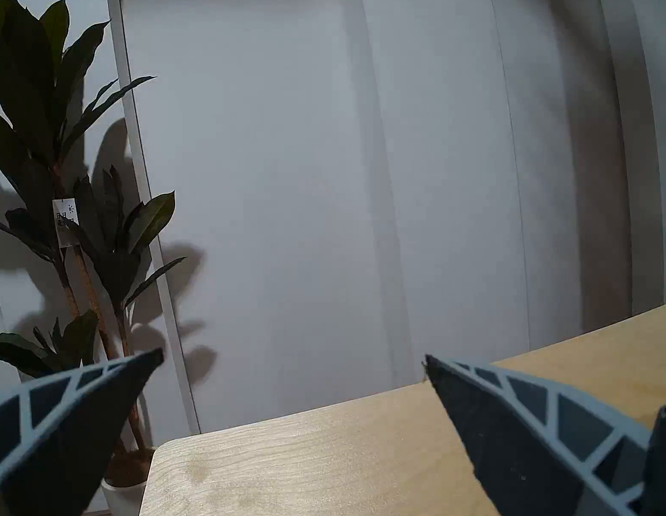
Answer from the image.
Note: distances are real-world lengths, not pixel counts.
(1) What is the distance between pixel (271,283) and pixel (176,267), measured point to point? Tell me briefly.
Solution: Approximately 0.35 metres.
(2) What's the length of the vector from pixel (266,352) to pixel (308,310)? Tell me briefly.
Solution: About 0.23 metres, straight-line.
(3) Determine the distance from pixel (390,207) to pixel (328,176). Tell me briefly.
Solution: Approximately 0.26 metres.
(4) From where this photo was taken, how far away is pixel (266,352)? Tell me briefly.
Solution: 1.56 metres.
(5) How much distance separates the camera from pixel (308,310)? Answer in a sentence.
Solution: I'd estimate 1.58 metres.
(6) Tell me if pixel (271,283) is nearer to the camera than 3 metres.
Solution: Yep.
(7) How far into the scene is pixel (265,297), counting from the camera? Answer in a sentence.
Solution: The camera is 1.53 metres from pixel (265,297).
